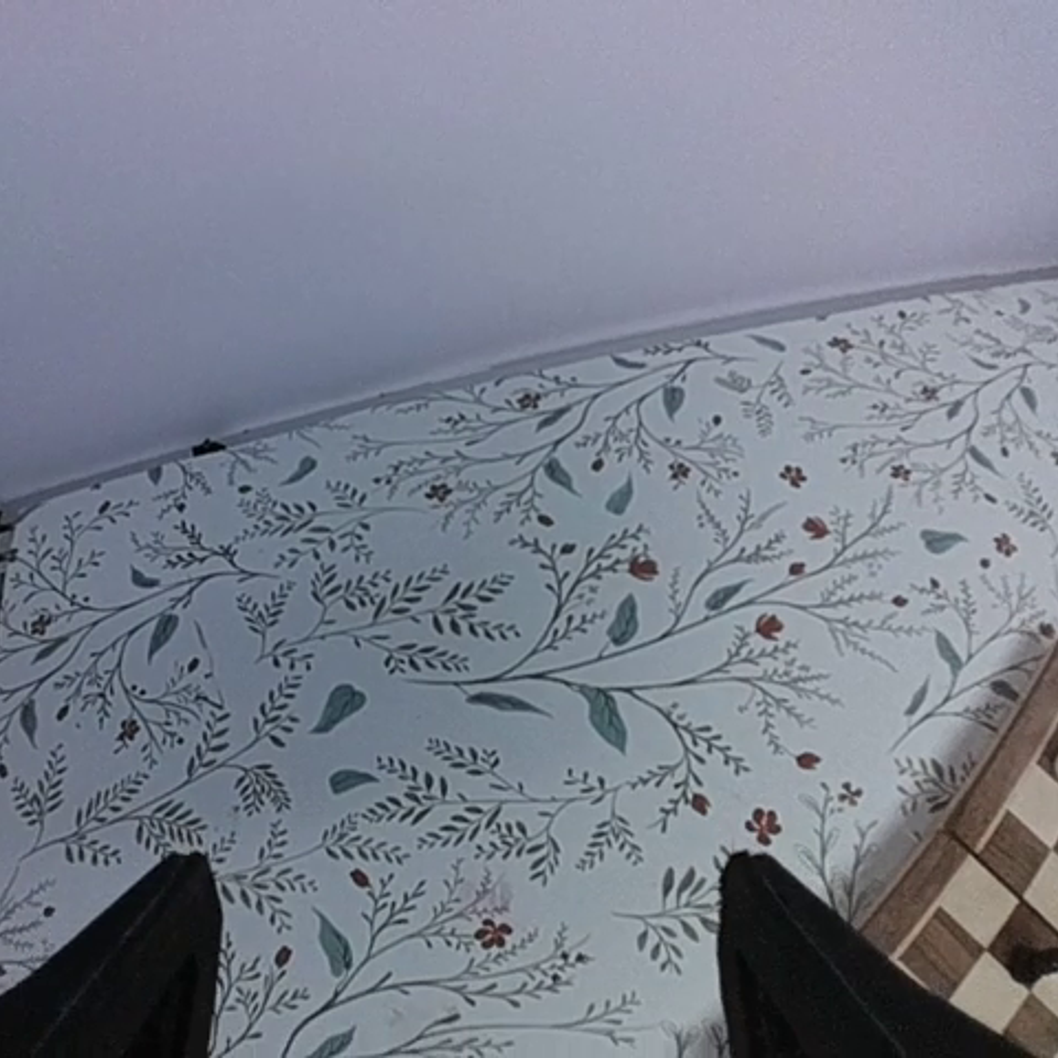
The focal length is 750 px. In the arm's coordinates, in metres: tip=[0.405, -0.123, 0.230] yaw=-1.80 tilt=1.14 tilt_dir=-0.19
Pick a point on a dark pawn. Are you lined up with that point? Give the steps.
Dark pawn: pixel (1032, 964)
Going straight down, the gripper lands at: (517, 992)
Error right in the image ≈ 0.218 m
Error up in the image ≈ -0.027 m (as if seen from straight overhead; perspective puts the point's pixel above the landing spot)
Image right, in the arm's axes = (cos(yaw), sin(yaw)) = (cos(-1.80), sin(-1.80)) = (-0.227, -0.974)
Image up, in the arm's axes = (-sin(yaw), cos(yaw)) = (0.974, -0.227)
Move = error right × image right + error up × image up = 0.218 × (-0.227, -0.974) + (-0.027) × (0.974, -0.227) = (-0.076, -0.206) m
Goal = tip + move = (0.405, -0.123) + (-0.076, -0.206) = (0.329, -0.329) m
Length of the move = √((-0.076)² + (-0.206)²) = 0.220 m
Lined up (within 0.02 m)? 0.220 ≥ 0.02, so no
